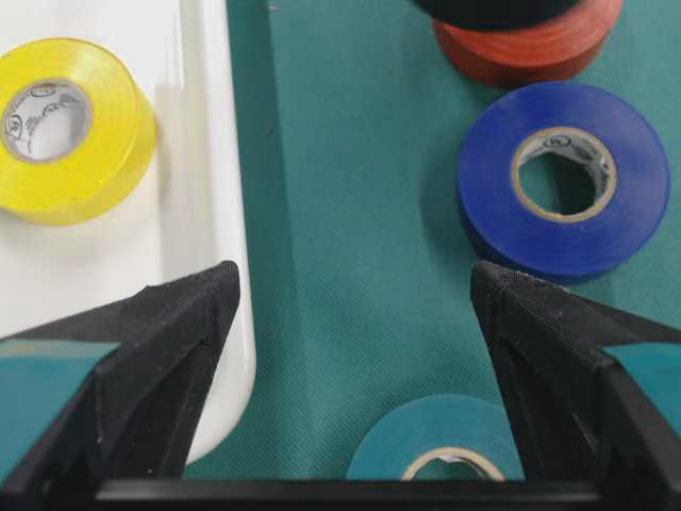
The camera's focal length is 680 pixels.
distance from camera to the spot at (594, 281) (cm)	25.3
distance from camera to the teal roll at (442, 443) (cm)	22.3
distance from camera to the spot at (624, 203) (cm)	24.1
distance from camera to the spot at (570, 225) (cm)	24.1
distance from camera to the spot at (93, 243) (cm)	27.5
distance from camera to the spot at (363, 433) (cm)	24.4
